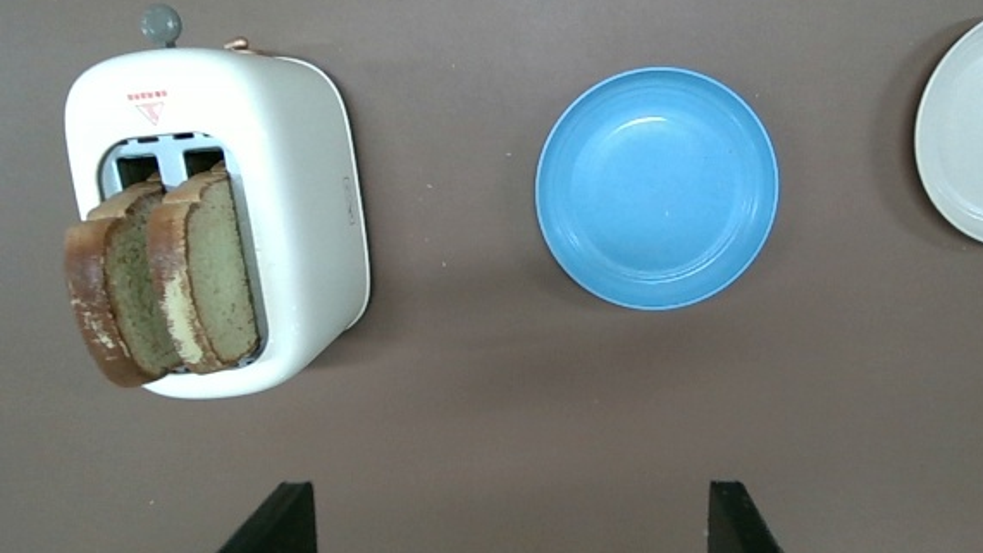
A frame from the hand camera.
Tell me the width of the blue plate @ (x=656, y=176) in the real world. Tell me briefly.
Maybe 199 mm.
